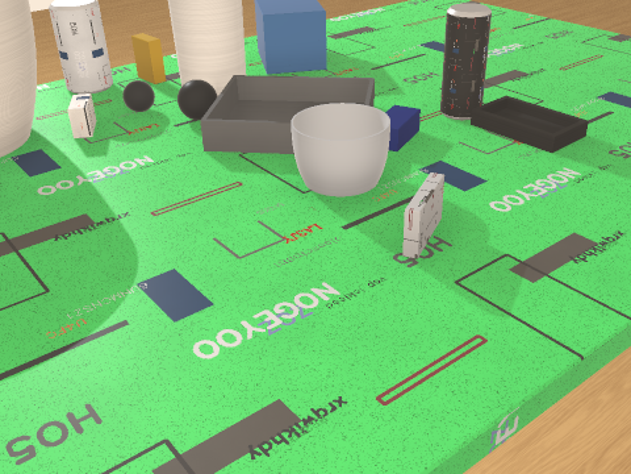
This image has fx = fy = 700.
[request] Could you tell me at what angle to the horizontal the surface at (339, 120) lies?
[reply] 87 degrees
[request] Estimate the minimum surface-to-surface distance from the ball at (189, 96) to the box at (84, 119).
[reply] 107 millimeters
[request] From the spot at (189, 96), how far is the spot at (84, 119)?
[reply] 130 millimeters
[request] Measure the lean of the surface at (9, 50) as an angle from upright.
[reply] 6 degrees
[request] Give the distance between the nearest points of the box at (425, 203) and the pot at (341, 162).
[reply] 68 millimeters
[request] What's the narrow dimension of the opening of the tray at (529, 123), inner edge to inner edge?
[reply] 56 millimeters
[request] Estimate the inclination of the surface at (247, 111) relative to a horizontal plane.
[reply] 0 degrees
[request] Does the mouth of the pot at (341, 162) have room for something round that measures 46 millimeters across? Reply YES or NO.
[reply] YES
